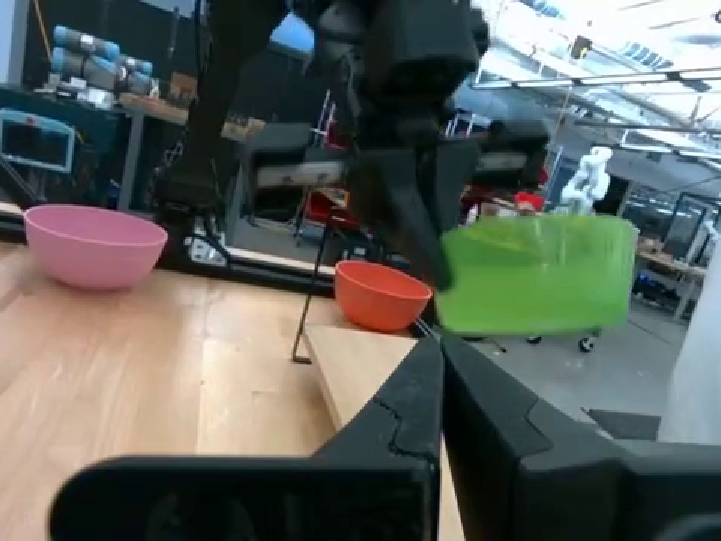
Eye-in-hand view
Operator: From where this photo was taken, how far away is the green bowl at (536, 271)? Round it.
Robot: 19 cm.
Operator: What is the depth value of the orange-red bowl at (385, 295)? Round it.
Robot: 66 cm.
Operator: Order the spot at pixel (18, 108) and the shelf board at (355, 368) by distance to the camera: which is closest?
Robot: The shelf board at (355, 368).
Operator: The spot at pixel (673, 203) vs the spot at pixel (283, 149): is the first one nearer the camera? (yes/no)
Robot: No.
